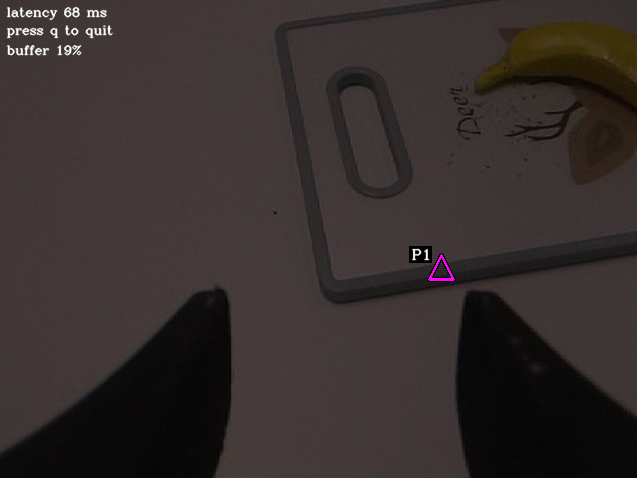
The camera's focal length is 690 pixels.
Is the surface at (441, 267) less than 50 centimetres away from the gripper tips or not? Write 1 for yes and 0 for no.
1
